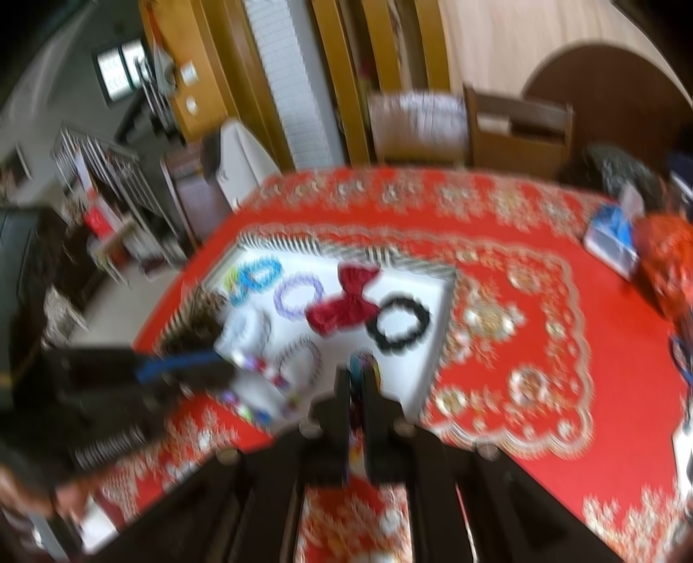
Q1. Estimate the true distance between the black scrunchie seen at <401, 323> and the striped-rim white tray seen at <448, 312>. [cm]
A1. Approximately 5 cm.

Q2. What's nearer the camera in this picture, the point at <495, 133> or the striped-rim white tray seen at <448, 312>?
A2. The striped-rim white tray seen at <448, 312> sits closer.

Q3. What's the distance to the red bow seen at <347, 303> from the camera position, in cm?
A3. Around 29 cm.

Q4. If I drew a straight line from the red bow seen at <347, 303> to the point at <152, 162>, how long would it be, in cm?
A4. About 340 cm, straight-line.

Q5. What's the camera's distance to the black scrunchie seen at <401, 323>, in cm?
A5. About 28 cm from the camera.

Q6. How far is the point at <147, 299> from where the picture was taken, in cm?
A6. About 171 cm from the camera.

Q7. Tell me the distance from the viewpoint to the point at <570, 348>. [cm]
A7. 22 cm from the camera.

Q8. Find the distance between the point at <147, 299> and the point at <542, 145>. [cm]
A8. Best guess: 256 cm.

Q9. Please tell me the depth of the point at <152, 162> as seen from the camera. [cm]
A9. 214 cm from the camera.

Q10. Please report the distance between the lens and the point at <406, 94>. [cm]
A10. It's roughly 68 cm from the lens.

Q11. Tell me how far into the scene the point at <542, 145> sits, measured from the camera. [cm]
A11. 58 cm, roughly.

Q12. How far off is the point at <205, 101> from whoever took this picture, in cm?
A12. Around 76 cm.

